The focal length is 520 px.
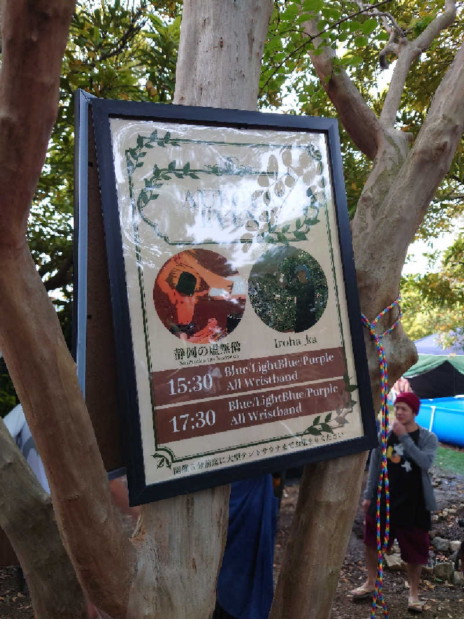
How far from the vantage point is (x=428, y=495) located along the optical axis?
14.2 ft

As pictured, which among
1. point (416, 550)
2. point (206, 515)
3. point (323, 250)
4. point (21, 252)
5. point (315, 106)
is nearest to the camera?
point (21, 252)

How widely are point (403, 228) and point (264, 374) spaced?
0.97 m

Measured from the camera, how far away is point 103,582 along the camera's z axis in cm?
144

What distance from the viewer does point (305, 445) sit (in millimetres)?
1793

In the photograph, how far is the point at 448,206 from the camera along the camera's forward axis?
7.99 m

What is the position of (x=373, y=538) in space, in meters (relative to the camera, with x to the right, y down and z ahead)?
(1.24, 2.00, 4.53)

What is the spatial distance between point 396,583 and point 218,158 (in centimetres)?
495

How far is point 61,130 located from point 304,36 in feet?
9.44

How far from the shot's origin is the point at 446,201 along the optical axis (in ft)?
25.8

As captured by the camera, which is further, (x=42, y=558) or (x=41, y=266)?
(x=41, y=266)

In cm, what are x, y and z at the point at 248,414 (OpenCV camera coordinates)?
(5, 34, 169)

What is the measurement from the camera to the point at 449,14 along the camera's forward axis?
3131 millimetres

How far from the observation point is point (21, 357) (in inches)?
49.3

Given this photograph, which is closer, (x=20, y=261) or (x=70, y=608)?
(x=20, y=261)

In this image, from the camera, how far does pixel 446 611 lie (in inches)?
178

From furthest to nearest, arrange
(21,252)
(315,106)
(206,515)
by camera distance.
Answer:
(315,106) > (206,515) > (21,252)

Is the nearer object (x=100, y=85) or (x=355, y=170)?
(x=100, y=85)

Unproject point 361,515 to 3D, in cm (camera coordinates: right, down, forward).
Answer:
(174, 276, 694)

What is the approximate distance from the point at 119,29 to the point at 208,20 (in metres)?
4.28

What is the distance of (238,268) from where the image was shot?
5.69 feet

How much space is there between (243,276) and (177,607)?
104cm

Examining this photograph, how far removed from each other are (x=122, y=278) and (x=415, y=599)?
4.42 m
